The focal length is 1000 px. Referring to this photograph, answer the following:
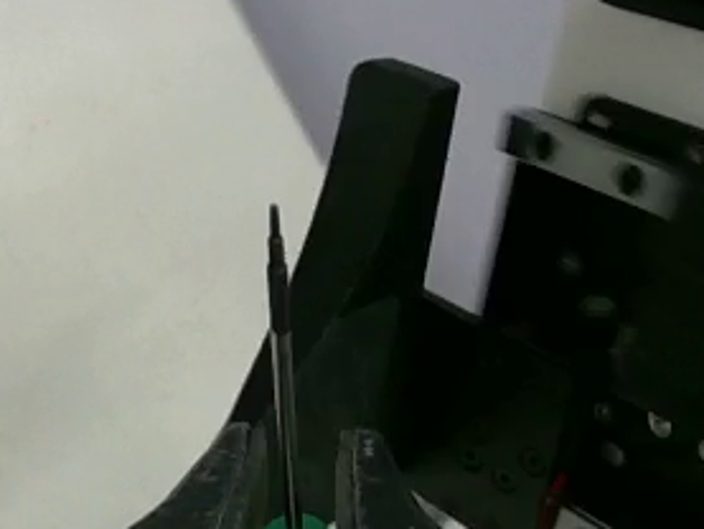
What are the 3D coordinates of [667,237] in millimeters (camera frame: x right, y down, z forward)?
(56, -4, 177)

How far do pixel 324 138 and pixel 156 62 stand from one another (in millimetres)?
183

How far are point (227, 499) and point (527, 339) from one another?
9.9cm

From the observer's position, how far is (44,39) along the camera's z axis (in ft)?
1.745

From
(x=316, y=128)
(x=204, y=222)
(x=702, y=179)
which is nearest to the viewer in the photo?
(x=702, y=179)

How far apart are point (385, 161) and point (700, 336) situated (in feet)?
0.214

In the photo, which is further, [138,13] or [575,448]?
[138,13]

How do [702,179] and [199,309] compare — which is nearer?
[702,179]

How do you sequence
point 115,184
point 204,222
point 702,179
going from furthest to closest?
point 204,222 → point 115,184 → point 702,179

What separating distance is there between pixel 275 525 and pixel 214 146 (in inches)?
20.16

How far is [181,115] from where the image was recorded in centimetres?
60.8

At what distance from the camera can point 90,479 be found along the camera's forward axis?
0.438 meters

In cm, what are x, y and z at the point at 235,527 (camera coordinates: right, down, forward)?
(-1.3, 2.8, 10.4)

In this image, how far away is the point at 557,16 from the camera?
2.225 feet

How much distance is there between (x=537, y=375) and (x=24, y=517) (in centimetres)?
28.3

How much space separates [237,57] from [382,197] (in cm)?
52.7

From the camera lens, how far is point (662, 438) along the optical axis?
188 mm

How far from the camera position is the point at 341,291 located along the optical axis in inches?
7.23

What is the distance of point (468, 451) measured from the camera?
0.207m

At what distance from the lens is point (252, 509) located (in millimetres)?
123

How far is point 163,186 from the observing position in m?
0.566

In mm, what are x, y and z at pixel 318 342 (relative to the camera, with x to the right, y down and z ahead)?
(-6, 14, 181)
